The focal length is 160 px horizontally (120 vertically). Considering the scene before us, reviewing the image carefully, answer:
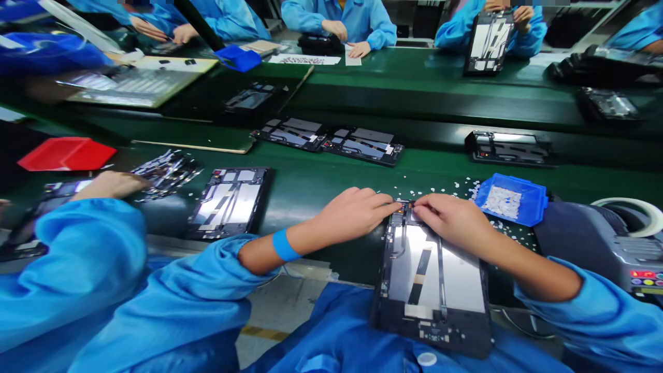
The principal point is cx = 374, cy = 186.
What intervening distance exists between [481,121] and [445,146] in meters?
0.215

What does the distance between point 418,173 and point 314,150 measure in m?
0.335

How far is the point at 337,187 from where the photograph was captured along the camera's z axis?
18.48 inches

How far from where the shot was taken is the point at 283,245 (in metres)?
0.230

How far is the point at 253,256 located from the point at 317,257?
349mm

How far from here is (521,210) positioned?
43.2 centimetres

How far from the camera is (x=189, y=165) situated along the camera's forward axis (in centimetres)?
51.0

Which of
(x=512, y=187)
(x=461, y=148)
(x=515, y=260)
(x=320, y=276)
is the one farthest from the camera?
(x=461, y=148)

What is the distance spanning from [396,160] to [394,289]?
401 millimetres

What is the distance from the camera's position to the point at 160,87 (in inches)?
25.98

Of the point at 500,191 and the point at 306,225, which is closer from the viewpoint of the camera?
the point at 306,225

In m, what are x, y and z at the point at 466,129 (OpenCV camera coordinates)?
(0.331, -0.271, 0.592)

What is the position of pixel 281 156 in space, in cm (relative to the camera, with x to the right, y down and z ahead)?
(-29.4, -12.5, 51.8)

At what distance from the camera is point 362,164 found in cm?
50.4

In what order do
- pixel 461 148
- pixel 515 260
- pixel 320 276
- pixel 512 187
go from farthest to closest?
pixel 461 148, pixel 512 187, pixel 320 276, pixel 515 260

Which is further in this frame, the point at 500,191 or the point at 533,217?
the point at 500,191

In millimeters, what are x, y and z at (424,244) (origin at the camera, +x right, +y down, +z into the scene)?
(82, 127, 273)

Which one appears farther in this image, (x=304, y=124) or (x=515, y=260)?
(x=304, y=124)

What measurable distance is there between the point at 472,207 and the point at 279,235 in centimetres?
28.4

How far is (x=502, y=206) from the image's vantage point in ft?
1.419

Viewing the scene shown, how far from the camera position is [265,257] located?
22.2cm

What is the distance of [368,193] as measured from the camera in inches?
10.32

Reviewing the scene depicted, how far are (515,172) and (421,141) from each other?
0.308 meters
